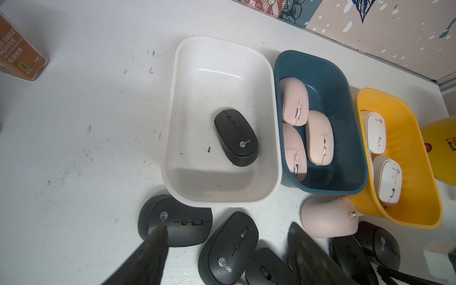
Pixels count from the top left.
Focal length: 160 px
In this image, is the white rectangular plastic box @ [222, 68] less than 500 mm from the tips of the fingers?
yes
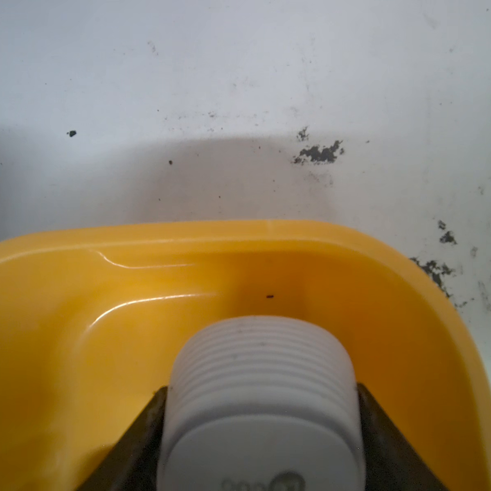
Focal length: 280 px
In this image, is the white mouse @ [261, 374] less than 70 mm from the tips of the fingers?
yes
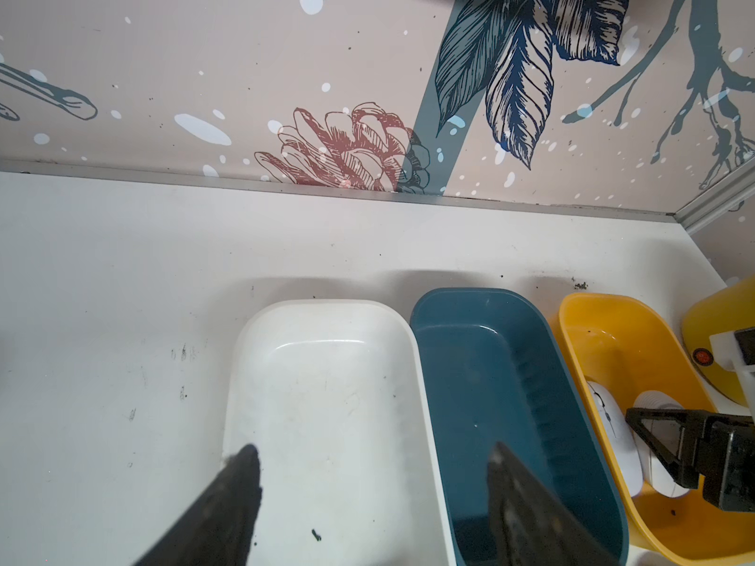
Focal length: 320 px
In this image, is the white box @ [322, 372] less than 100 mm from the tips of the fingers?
no
